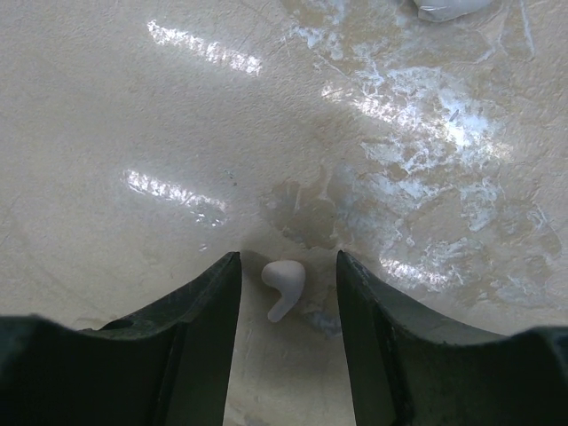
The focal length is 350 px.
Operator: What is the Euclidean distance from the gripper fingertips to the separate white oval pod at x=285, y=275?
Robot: 8mm away.
